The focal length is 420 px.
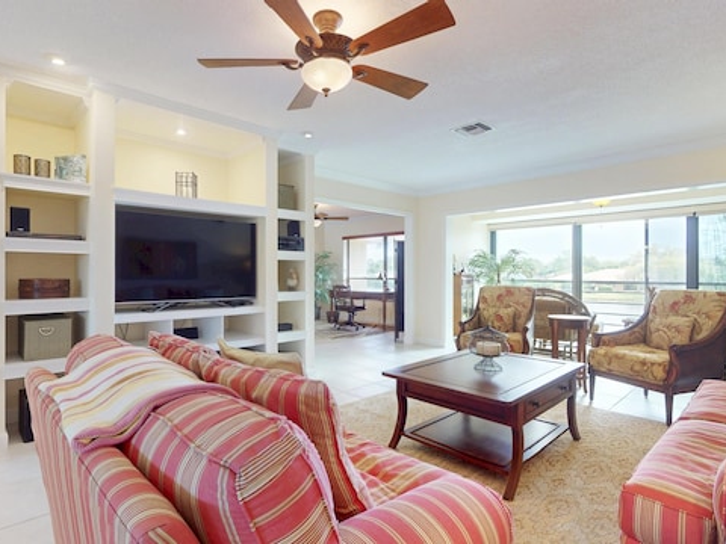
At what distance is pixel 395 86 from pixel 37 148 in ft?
9.24

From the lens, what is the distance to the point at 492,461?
7.69ft

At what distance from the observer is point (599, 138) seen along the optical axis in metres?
4.22

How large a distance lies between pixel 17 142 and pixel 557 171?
5.41m

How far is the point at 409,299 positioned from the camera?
6.77m

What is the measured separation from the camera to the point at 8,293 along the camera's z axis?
285cm

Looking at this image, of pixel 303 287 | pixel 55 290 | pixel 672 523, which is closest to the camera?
pixel 672 523

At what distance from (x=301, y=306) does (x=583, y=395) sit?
9.11 feet

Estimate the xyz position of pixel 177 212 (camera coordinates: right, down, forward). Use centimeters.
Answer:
(-166, -53, 364)

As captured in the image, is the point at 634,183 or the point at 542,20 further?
the point at 634,183

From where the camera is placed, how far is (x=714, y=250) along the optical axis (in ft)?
20.3

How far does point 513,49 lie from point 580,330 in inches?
107

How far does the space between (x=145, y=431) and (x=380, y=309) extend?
26.2 ft

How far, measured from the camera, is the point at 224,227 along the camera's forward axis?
371cm

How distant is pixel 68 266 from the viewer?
316 centimetres

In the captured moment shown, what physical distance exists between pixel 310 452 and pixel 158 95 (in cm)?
314

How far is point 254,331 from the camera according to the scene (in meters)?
3.90

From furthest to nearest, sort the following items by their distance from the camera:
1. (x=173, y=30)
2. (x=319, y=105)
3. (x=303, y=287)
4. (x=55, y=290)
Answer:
(x=303, y=287) → (x=319, y=105) → (x=55, y=290) → (x=173, y=30)

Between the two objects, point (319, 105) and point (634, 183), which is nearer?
point (319, 105)

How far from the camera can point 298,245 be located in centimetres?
423

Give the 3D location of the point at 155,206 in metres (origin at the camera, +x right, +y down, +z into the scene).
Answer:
(-1.65, -0.52, 3.21)

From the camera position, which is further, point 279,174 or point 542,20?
point 279,174

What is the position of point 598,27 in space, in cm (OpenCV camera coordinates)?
(123, -129, 234)
